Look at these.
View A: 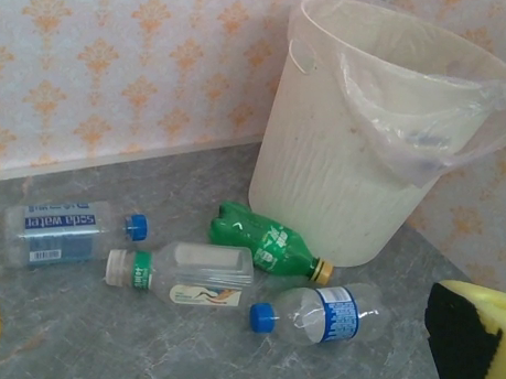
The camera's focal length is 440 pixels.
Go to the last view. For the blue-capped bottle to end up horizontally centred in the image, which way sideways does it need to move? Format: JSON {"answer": "right"}
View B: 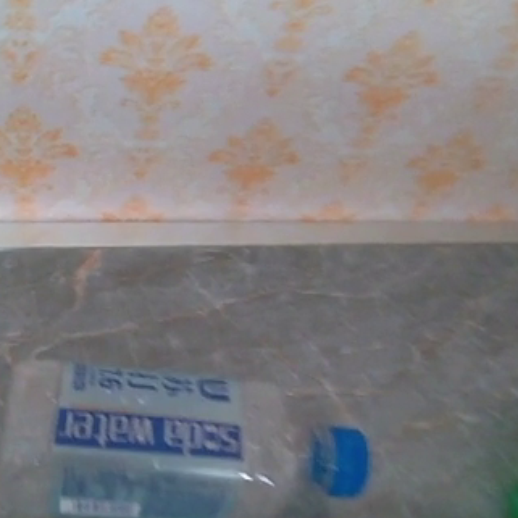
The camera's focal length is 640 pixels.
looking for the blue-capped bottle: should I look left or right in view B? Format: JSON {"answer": "left"}
